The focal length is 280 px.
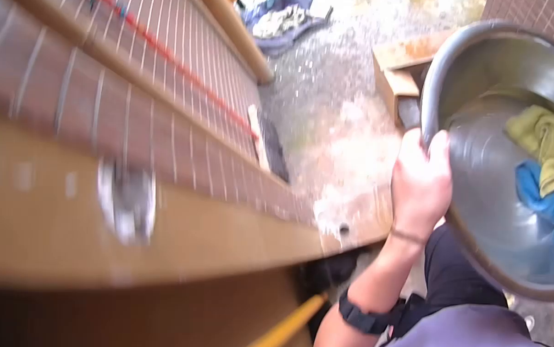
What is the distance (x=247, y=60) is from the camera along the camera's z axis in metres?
1.583

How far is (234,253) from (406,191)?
1.093ft

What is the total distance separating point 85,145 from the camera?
0.810ft

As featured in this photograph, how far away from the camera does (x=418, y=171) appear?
10.49 inches

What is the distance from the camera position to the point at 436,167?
258mm

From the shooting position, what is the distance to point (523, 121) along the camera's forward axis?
0.356 meters

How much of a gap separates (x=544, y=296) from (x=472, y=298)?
10.74 inches

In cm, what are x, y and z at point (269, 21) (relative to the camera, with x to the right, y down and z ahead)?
(-8.6, -114.7, 192.1)

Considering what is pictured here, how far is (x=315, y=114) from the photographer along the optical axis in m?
1.656

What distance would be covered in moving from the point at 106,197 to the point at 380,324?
0.342m

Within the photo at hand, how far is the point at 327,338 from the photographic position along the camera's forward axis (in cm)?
31.7

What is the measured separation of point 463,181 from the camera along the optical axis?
392mm

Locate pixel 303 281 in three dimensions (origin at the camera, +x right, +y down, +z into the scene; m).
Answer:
(0.128, 0.554, 1.385)

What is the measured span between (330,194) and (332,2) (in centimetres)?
152.3

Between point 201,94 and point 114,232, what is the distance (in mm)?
797

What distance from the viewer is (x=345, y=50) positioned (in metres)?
1.726

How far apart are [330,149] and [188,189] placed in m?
1.242

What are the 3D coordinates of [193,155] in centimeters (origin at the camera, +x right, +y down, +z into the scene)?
(-13.9, -3.0, 45.5)
